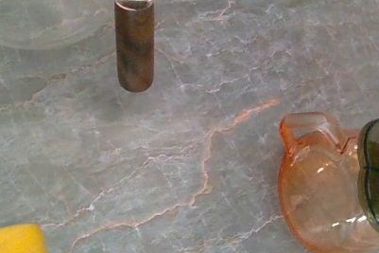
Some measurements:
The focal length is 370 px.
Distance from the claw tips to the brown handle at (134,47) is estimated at 137 millimetres.
